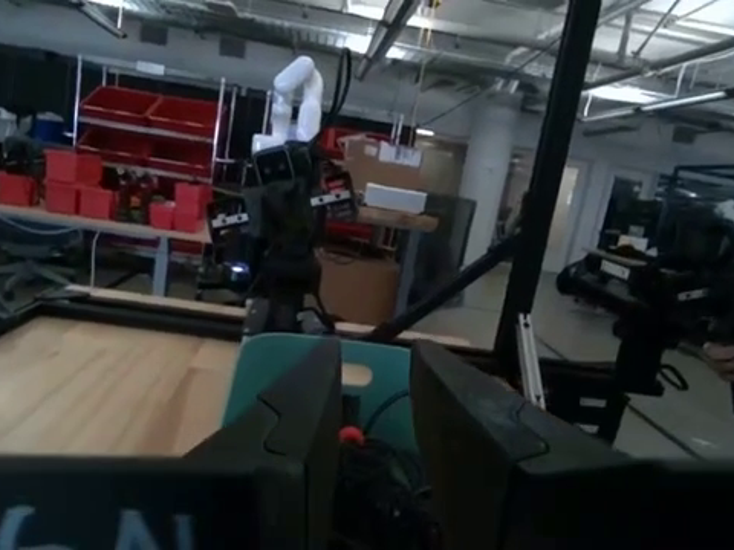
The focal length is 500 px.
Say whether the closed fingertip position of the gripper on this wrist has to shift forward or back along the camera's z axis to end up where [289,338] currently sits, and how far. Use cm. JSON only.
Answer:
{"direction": "forward", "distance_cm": 34.9}

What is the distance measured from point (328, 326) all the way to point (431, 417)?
724mm

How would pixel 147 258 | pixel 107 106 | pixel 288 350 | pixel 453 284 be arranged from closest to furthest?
pixel 288 350 < pixel 453 284 < pixel 147 258 < pixel 107 106

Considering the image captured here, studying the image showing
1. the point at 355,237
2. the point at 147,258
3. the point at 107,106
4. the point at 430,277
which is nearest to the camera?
the point at 355,237

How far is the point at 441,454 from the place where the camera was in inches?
3.38

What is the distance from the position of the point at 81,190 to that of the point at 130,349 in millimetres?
1823

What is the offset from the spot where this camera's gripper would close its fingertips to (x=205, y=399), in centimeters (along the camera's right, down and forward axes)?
(-19.1, 12.4, 45.1)

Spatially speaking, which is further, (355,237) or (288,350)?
(355,237)

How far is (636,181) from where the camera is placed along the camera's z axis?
16.938 ft

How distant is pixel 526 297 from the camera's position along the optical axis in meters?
0.81

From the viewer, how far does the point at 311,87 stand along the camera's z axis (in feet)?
7.63

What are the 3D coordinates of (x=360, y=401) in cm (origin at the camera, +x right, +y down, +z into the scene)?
(-0.7, 11.5, 45.1)

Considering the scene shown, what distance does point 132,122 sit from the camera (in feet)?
14.16

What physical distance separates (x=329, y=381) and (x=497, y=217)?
530.1 centimetres

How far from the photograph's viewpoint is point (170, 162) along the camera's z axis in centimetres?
437.9

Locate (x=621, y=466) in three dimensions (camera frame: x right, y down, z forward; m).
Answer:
(0.022, 0.017, 0.044)

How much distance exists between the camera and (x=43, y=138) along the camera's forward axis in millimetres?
4093

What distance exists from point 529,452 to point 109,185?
8.555ft

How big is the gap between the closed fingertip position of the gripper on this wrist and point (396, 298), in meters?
2.52

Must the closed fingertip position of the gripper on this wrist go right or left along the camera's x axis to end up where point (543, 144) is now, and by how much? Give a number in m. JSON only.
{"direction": "right", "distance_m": 0.267}

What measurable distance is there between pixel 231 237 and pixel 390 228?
211.2 centimetres

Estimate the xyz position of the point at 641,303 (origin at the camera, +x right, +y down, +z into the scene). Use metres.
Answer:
(0.460, 0.048, 0.855)

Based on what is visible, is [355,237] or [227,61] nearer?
[355,237]

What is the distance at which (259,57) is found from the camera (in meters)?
4.87

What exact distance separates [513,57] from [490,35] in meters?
0.56

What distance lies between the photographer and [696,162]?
5.16 m

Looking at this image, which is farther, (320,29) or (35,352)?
(320,29)
